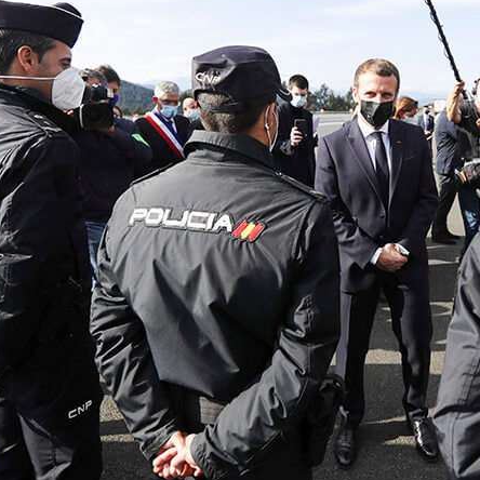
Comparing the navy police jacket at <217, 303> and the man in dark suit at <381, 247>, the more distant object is the man in dark suit.
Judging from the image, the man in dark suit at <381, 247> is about 1.61 m long.
